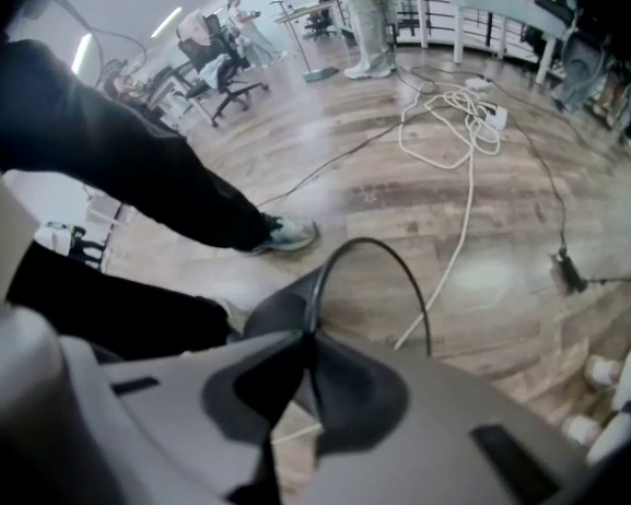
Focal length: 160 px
camera range to the spot at 326,168 - 0.590 metres
est. distance the spot at 440,357 to the spot at 326,168 - 0.687 metres
camera-to-spot at 430,130 distance - 0.504 metres
